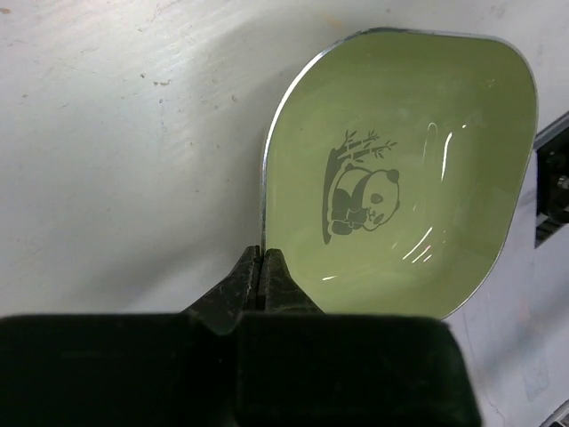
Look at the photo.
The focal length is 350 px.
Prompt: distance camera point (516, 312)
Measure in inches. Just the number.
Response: 14.2

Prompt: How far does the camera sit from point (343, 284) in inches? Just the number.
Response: 7.7

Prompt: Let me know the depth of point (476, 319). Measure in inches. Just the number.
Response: 13.0

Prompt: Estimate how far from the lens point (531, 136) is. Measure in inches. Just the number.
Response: 6.6

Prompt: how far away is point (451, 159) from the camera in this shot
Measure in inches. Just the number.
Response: 7.7

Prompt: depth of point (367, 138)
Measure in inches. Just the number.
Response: 6.9

